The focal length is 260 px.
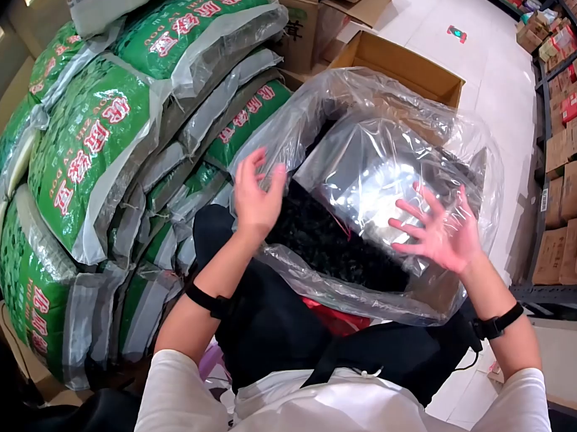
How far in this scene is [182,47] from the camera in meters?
0.432

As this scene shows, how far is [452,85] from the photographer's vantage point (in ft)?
2.190

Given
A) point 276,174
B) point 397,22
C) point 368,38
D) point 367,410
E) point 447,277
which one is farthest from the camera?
point 397,22

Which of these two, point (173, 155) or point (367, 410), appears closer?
point (367, 410)

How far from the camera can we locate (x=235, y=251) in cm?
37.7

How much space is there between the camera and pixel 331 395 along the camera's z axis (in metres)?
0.296

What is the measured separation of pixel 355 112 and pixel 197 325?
524 millimetres

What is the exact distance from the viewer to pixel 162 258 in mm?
733

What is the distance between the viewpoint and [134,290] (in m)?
0.679

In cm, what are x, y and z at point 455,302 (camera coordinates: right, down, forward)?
(33.3, 18.1, 42.2)

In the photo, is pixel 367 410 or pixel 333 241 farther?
pixel 333 241

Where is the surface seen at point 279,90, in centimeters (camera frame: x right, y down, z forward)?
(-4.5, -42.0, 79.6)

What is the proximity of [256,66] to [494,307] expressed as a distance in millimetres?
794

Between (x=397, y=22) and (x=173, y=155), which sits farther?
(x=397, y=22)

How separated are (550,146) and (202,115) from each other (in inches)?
68.82

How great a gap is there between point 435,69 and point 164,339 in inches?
40.10

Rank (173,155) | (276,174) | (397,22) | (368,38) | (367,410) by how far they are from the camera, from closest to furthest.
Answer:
1. (367,410)
2. (276,174)
3. (173,155)
4. (368,38)
5. (397,22)

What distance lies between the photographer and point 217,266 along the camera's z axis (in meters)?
0.368

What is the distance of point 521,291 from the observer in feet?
2.700

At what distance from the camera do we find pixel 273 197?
1.265 feet

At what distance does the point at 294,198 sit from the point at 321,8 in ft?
1.910

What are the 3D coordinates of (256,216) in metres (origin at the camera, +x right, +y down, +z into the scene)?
(-0.048, 0.001, 0.379)

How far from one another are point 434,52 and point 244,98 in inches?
55.06
